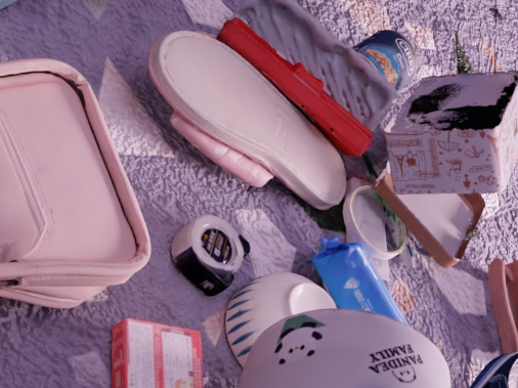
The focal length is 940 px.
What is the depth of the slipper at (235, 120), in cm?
96.5
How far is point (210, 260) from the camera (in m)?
0.868
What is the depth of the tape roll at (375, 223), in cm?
103.8
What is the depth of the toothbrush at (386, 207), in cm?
110.6
